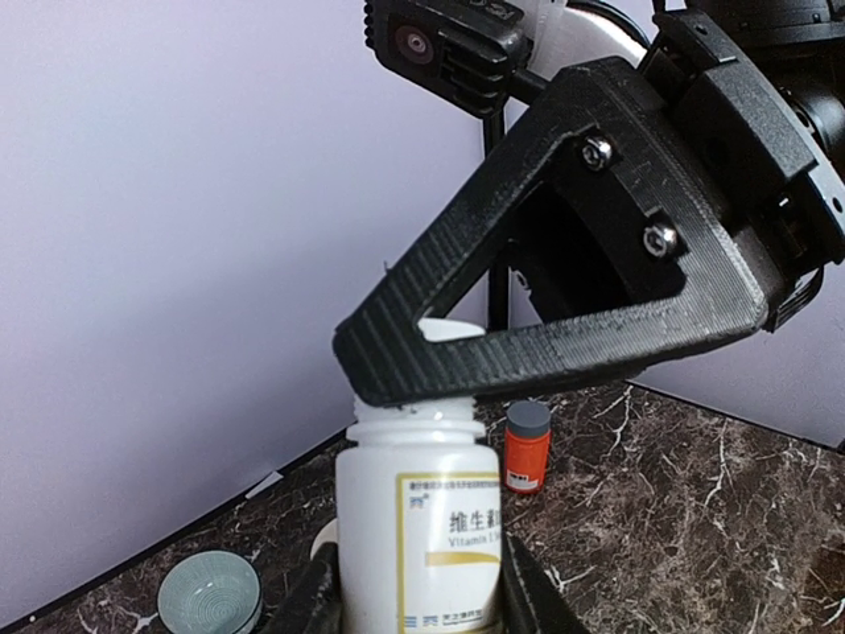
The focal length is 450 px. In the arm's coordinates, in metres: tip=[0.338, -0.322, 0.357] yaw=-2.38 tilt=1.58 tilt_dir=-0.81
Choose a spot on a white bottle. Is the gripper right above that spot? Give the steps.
White bottle: at (417, 485)
Spot straight below the gripper: (422, 559)
Error right in the image ≈ 0.001 m
Error up in the image ≈ -0.005 m (measured parallel to the ground, though from here the point appears above the landing spot)
Image right, in the arm's axes = (cos(yaw), sin(yaw)) = (cos(-2.38), sin(-2.38)) = (-0.724, -0.690)
Image up, in the arm's axes = (-sin(yaw), cos(yaw)) = (0.690, -0.724)
Move = error right × image right + error up × image up = 0.001 × (-0.724, -0.690) + (-0.005) × (0.690, -0.724) = (-0.004, 0.003) m
Target = tip + move = (0.338, -0.322) + (-0.004, 0.003) = (0.334, -0.319) m
Distance to move = √((-0.004)² + 0.003²) = 0.005 m
Lined up (within 0.02 m)? 0.005 < 0.02, so yes
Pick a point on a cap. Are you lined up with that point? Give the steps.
Cap: at (530, 416)
Spot straight below the gripper: (422, 559)
Error right in the image ≈ 0.111 m
Error up in the image ≈ 0.345 m
Image right, in the arm's axes = (cos(yaw), sin(yaw)) = (cos(-2.38), sin(-2.38)) = (-0.724, -0.690)
Image up, in the arm's axes = (-sin(yaw), cos(yaw)) = (0.690, -0.724)
Move = error right × image right + error up × image up = 0.111 × (-0.724, -0.690) + 0.345 × (0.690, -0.724) = (0.158, -0.326) m
Target = tip + move = (0.338, -0.322) + (0.158, -0.326) = (0.496, -0.648) m
Distance to move = √(0.158² + (-0.326)²) = 0.362 m
Lined up (within 0.02 m)? 0.362 ≥ 0.02, so no
